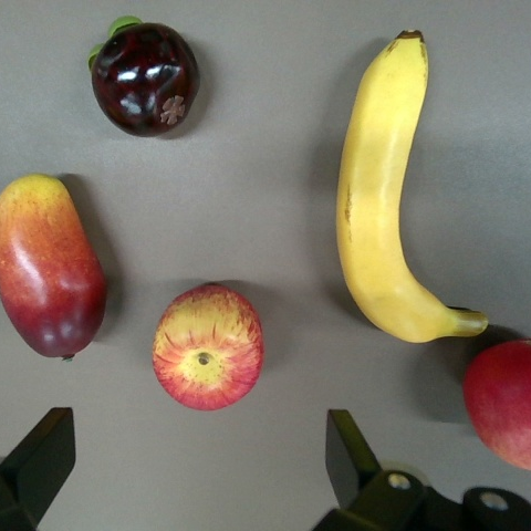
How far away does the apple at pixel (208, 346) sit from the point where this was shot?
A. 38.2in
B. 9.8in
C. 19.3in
B

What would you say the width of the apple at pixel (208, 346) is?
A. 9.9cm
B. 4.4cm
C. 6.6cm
C

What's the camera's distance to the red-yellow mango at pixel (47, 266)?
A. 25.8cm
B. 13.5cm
A

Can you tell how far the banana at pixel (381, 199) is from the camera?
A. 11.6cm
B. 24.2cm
B

